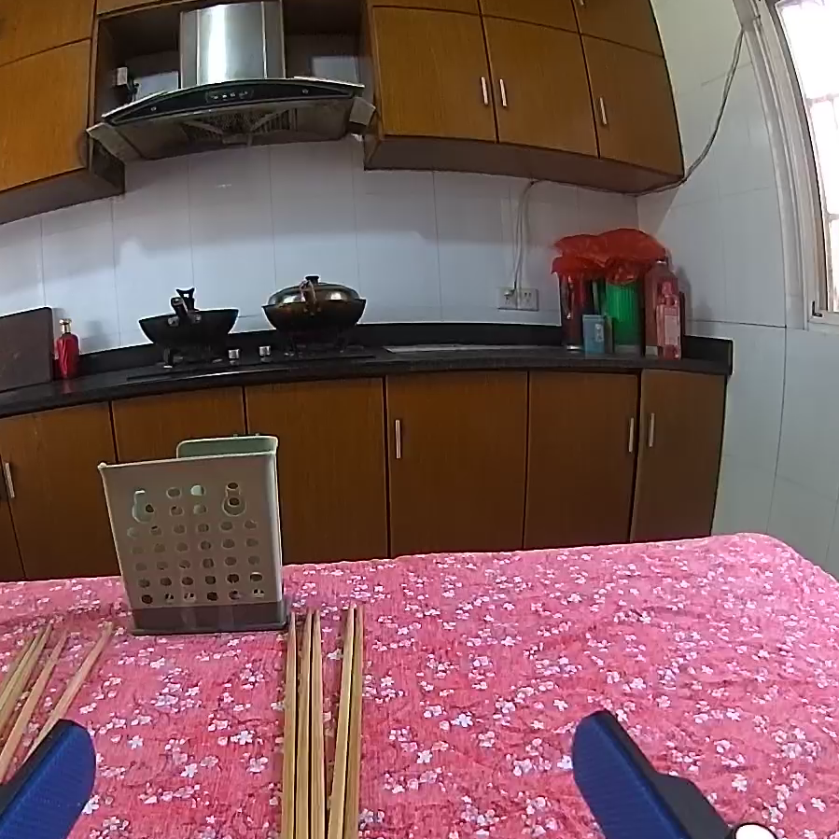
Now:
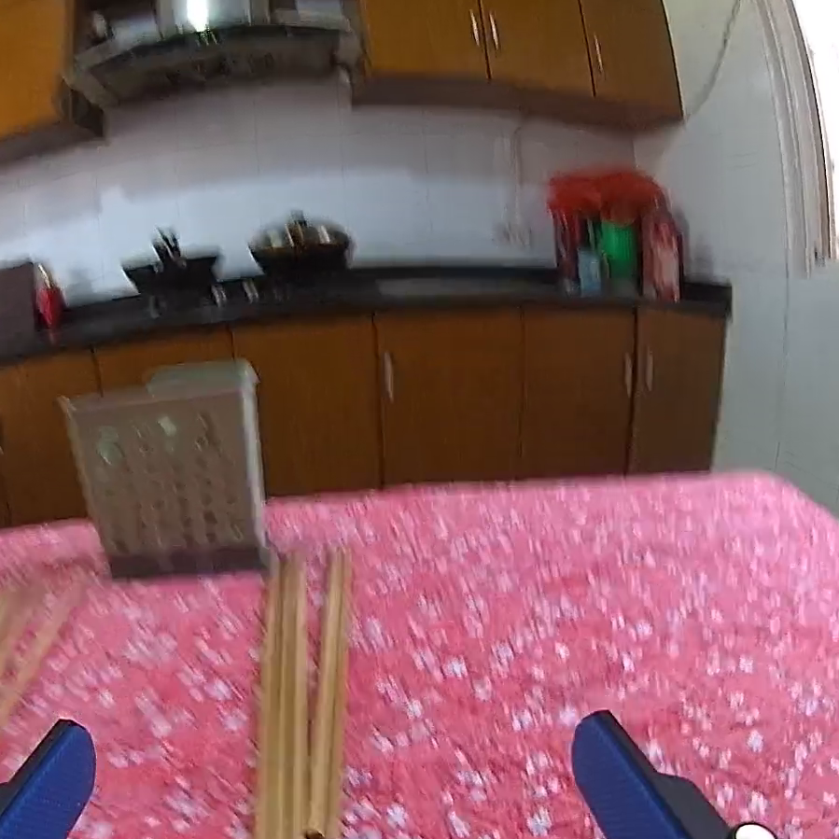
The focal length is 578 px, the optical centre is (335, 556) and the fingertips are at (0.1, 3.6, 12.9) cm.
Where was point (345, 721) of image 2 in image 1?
[360, 767]
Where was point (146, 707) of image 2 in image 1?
[175, 752]
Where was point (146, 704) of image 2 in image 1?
[174, 749]
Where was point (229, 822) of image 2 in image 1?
out of view
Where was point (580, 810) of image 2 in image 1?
out of view
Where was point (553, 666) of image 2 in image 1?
[552, 718]
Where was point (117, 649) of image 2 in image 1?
[144, 697]
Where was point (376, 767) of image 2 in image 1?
[389, 808]
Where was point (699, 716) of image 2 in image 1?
[687, 761]
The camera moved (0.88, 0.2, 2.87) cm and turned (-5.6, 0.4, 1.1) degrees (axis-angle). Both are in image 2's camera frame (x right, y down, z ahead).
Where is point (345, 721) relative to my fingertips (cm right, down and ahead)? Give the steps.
Same point in image 1: (360, 767)
Lens distortion: too large to triangulate
Estimated depth ≈ 28.6 cm
Right of the camera ≈ 0.5 cm
Down from the camera ≈ 8.4 cm
From the fingertips = (right, down, depth) − fingertips = (0.5, 8.4, 28.6) − (0.1, 3.6, 12.9) = (0.4, 4.8, 15.7) cm
Would closing now pinch that exact spot? no
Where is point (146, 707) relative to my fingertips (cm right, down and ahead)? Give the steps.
Same point in image 1: (175, 752)
Lens distortion: significant, but it mostly cancels in the depth
With the camera's turn undone = (175, 752) rotated by (5.6, -0.4, -1.1) degrees = (178, 694)
Shift in x = 178 − 146 = 32 px
Pixels from centre = 178 − 335 = -157 px
Depth = (focal length × move right − pixels from centre × move ahead) / shift = (578 × 0.88 − (-157) × 2.87) / 32 = (508.64 − (-450.59)) / 32 = 959.23 / 32 = 30.0 cm
Right of the camera ≈ -10.4 cm
Down from the camera ≈ 8.4 cm
From the fingertips = (right, down, depth) − fingertips = (-10.4, 8.4, 30.0) − (0.1, 3.6, 12.9) = (-10.5, 4.8, 17.1) cm
Would closing now pinch that exact spot? no
